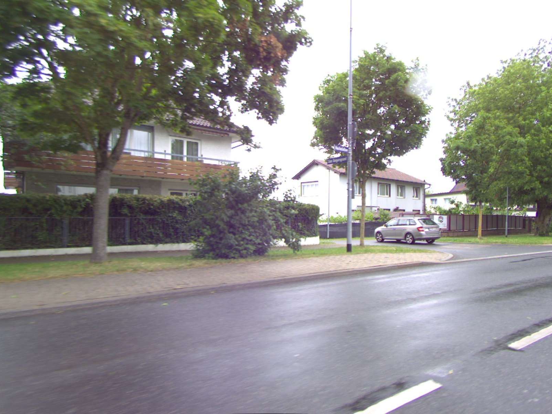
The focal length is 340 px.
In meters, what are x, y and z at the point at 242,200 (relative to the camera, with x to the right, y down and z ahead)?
(-0.97, -0.17, 9.75)

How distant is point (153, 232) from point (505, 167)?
2007cm

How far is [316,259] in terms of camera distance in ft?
28.2

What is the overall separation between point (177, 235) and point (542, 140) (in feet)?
78.8

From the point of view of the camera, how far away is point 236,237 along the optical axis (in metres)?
9.60

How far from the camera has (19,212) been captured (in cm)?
1058

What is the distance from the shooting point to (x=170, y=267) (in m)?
7.21

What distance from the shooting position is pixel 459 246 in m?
14.4

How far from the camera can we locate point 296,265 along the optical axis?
7651 mm

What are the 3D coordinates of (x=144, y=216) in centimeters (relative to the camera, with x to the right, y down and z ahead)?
(-503, 34, 1295)

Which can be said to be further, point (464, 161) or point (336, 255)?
point (464, 161)

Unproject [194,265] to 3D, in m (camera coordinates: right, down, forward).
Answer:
(-1.81, 1.24, 7.50)

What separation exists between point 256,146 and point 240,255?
9.90 ft

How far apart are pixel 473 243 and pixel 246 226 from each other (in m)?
12.0

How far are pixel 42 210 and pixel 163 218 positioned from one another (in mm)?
3951

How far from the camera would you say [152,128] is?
58.3 feet

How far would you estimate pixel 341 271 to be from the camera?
7.53 m

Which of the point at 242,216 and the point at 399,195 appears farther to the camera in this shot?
the point at 399,195

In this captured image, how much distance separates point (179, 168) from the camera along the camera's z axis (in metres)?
16.9

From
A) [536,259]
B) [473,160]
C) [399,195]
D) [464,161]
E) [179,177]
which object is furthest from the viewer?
[399,195]

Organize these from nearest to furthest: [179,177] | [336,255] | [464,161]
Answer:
[336,255], [179,177], [464,161]

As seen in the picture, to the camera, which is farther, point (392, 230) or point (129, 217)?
point (392, 230)

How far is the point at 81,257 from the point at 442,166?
67.0 feet
